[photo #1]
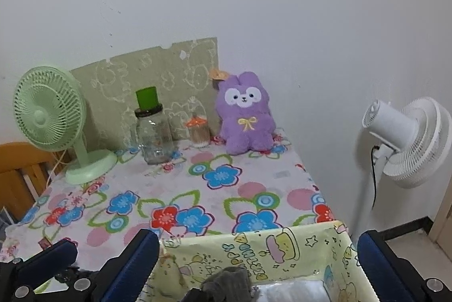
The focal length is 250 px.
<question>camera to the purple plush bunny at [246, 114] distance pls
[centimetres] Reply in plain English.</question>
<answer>The camera is 58.0 centimeters from the purple plush bunny at [246, 114].</answer>
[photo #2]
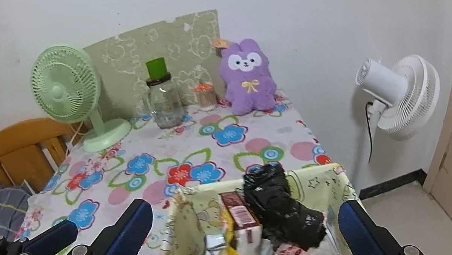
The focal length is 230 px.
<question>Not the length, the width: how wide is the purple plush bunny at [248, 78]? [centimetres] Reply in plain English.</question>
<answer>My estimate is 13.3 centimeters.</answer>
